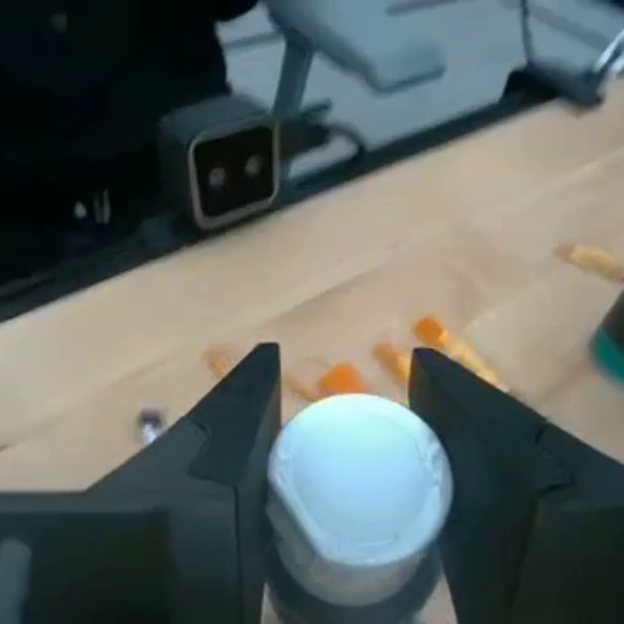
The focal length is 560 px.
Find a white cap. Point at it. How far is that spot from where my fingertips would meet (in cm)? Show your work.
Where the fingertips would meet: pixel (358, 410), depth ~ 10.9 cm
White cap: pixel (361, 470), depth ~ 8.1 cm
Ahead = object depth - fingertip depth = 8.1 - 10.9 = -2.8 cm
Right of the fingertips ~ -0.2 cm
Down from the fingertips ~ 0.4 cm
Straight-line distance = sqrt(ahead**2 + right**2 + down**2) = sqrt((-2.8)**2 + (-0.2)**2 + 0.4**2) = 2.8 cm
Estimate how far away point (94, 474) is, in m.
0.185
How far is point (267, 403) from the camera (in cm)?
8.1
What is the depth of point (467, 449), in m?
0.078
